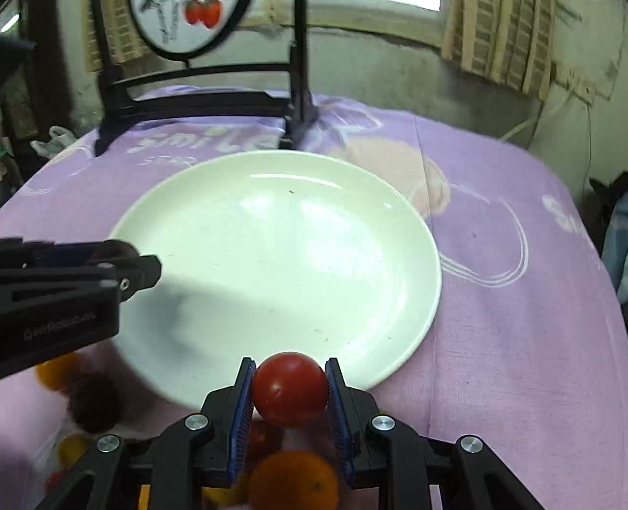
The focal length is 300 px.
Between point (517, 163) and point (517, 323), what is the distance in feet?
1.029

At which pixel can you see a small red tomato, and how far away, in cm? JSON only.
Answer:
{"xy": [289, 388], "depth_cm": 9.3}

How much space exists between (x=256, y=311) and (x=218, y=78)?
1073 millimetres

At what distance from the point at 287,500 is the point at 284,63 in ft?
1.388

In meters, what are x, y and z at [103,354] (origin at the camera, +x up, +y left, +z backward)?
(-0.068, 0.153, -0.167)

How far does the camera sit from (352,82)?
0.882 meters

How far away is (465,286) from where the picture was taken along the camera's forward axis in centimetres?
22.0

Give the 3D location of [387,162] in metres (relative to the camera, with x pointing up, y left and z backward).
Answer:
(0.109, -0.087, -0.332)

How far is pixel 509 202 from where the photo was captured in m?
0.304

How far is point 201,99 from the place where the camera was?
1.281 ft

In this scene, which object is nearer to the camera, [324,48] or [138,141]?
[138,141]

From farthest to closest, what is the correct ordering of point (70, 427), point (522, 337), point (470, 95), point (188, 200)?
1. point (470, 95)
2. point (188, 200)
3. point (522, 337)
4. point (70, 427)

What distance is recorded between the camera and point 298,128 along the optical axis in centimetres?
36.8

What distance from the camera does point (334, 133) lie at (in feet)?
1.295

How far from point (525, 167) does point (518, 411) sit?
39.0cm

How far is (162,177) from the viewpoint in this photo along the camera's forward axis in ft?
1.028

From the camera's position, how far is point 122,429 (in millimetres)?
134

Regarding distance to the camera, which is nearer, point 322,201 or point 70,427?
point 70,427
